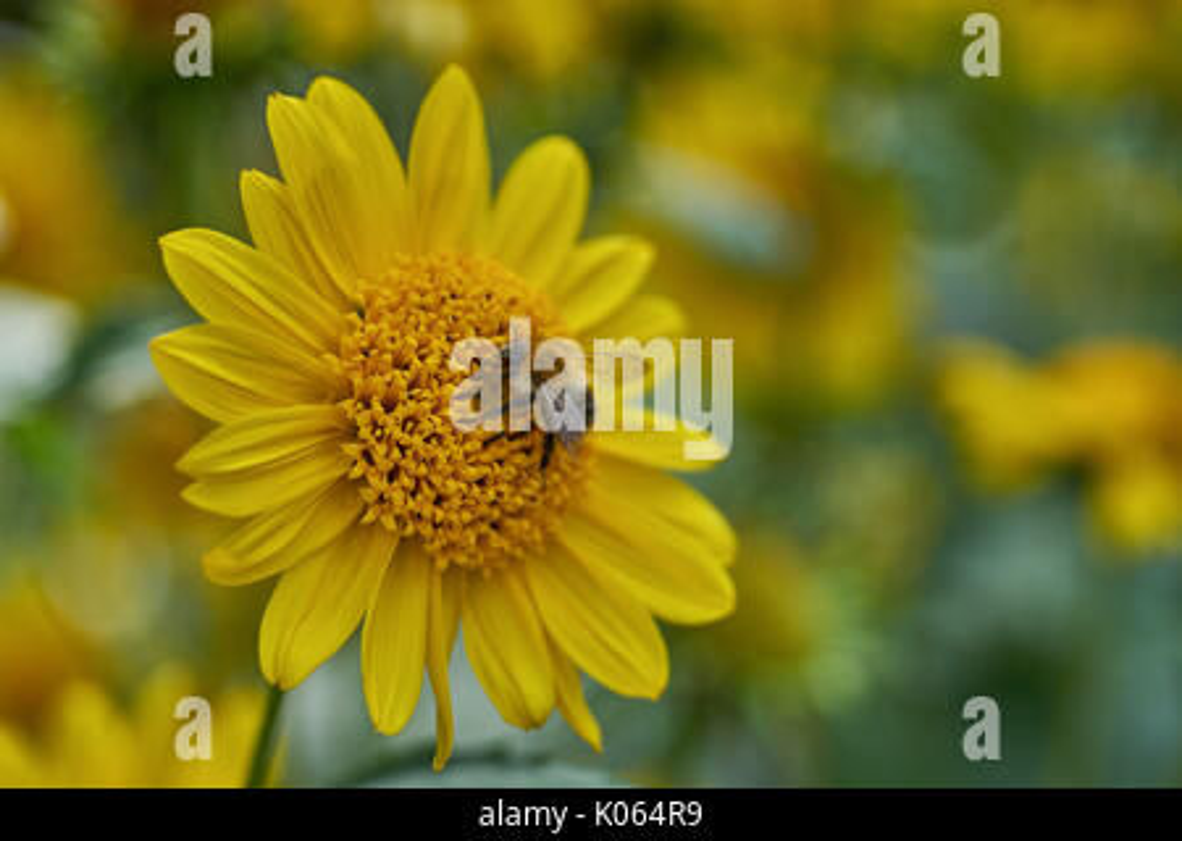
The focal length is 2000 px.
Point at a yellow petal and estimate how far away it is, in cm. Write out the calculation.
Position in the image: (442, 655)
Edges: (442, 574), (442, 768)
Span in the image = 768 - 574 = 194 px
Real span ≈ 1.9 cm
Depth = focal length · real span / span in the image = 2000 · 1.9 / 194 = 19.6 cm
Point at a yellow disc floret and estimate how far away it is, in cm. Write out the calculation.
Position in the image: (418, 427)
Edges: (408, 258), (481, 568)
Span in the image = √((481 - 408)² + (568 - 258)²) = 318 px
Real span ≈ 3.1 cm
Depth = focal length · real span / span in the image = 2000 · 3.1 / 318 = 19.5 cm
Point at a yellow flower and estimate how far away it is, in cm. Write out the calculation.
Position in the image: (390, 427)
Edges: (279, 95), (589, 742)
Span in the image = √((589 - 279)² + (742 - 95)²) = 717 px
Real span ≈ 7.0 cm
Depth = focal length · real span / span in the image = 2000 · 7.0 / 717 = 19.5 cm
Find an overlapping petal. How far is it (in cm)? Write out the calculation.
Position in the image: (321, 603)
Edges: (266, 676), (382, 529)
Span in the image = √((382 - 266)² + (676 - 529)²) = 187 px
Real span ≈ 1.8 cm
Depth = focal length · real span / span in the image = 2000 · 1.8 / 187 = 19.3 cm
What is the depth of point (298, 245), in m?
0.19
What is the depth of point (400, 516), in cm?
19.4
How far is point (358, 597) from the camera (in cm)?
19.0
